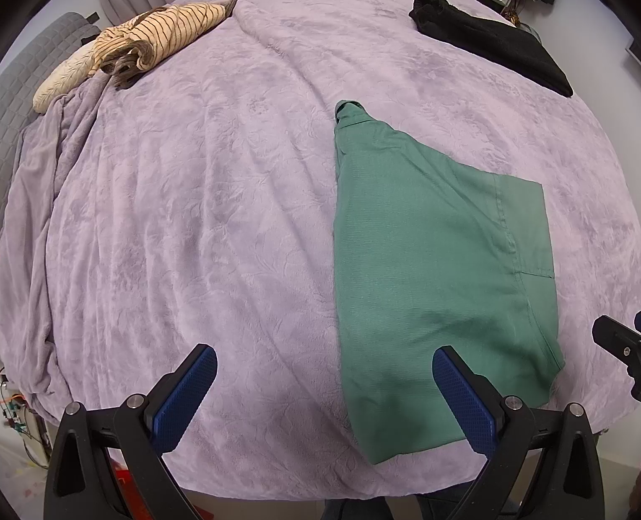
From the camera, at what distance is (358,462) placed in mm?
203

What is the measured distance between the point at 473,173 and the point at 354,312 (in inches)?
8.09

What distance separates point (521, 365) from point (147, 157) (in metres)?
0.61

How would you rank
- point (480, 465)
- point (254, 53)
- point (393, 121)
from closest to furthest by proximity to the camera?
point (480, 465) → point (393, 121) → point (254, 53)

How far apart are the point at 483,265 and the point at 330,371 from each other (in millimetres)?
183

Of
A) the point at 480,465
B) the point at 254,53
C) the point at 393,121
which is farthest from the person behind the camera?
the point at 254,53

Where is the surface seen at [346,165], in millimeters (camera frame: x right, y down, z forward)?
(26, -97, 253)

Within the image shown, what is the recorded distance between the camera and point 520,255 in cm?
21.6

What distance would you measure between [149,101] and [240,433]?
650 mm

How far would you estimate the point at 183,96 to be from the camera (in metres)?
0.39

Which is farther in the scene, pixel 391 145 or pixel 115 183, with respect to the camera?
pixel 115 183

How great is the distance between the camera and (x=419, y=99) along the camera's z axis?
328 millimetres

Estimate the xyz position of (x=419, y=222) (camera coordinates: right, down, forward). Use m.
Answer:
(0.091, -0.036, 0.225)

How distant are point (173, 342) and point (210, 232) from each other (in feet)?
0.46

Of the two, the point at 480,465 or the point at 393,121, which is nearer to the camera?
the point at 480,465

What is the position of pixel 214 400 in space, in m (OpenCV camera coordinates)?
(-0.114, 0.149, 0.230)

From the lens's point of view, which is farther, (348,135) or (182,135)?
(182,135)

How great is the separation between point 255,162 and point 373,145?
156mm

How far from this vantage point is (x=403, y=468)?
0.20 meters

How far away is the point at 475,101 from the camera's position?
12.64 inches

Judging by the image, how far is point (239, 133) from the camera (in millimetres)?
333

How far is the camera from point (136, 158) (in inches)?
13.93

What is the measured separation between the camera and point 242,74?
1.209ft
